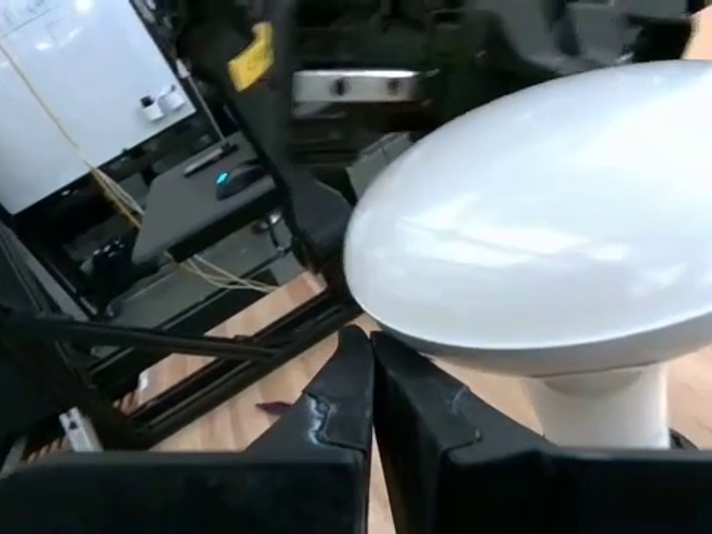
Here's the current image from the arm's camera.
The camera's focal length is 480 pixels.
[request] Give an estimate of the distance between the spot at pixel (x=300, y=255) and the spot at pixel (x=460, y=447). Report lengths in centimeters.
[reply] 54.4 cm
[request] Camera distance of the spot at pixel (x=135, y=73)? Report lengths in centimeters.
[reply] 217.4 cm
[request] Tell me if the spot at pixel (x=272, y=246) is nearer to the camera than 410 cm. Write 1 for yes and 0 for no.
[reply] 1
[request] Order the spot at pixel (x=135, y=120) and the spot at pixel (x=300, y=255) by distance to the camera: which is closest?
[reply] the spot at pixel (x=300, y=255)
